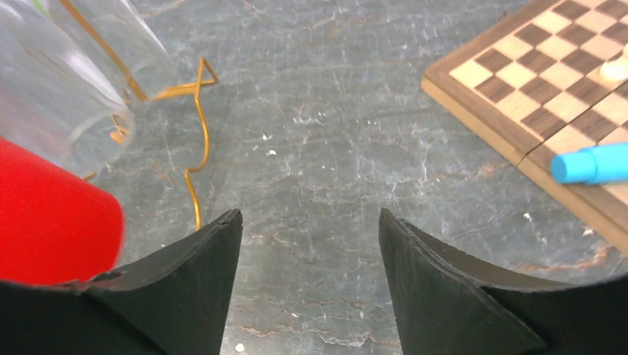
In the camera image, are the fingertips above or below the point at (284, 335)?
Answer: In the camera image, the fingertips are above the point at (284, 335).
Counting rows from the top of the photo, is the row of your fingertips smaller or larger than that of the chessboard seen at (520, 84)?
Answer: The row number is larger for the fingertips.
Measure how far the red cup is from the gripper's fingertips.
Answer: I estimate 100 mm.
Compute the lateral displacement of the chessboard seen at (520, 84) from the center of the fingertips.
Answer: Should be 221 mm right.
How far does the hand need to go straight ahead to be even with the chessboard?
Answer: 208 mm along the approach axis.
